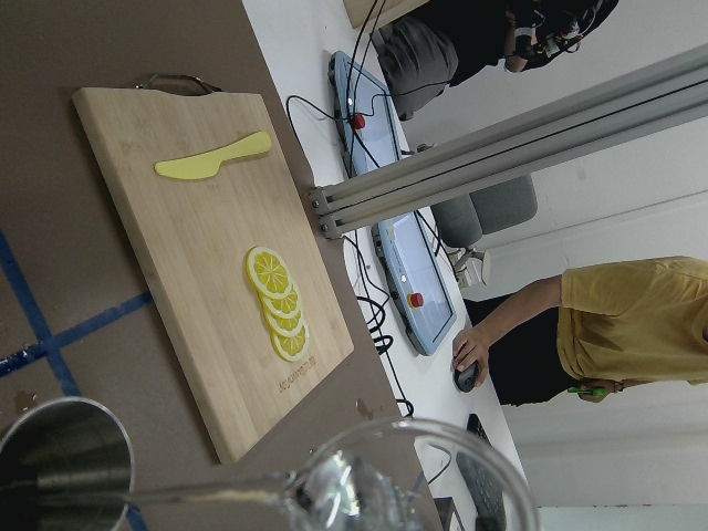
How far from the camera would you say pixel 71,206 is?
about 383 millimetres
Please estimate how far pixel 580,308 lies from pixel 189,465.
about 1161 millimetres
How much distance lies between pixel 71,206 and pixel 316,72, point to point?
about 705 millimetres
